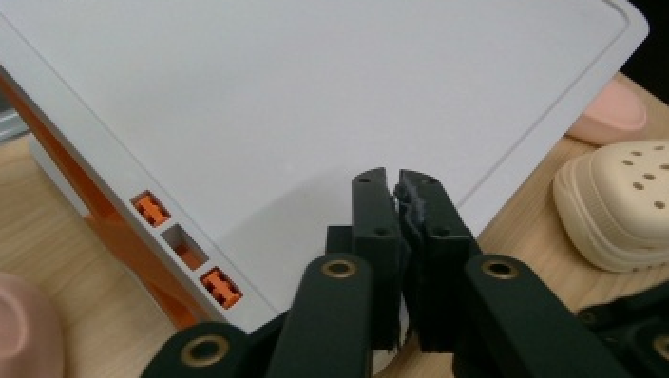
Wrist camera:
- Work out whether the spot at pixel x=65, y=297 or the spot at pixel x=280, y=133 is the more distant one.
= spot at pixel x=65, y=297
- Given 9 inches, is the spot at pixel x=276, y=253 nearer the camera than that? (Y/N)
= Y
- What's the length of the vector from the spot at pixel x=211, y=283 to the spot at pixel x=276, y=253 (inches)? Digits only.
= 0.7
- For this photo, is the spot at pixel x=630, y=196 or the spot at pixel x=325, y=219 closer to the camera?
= spot at pixel x=325, y=219
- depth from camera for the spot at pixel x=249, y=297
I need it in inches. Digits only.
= 3.7
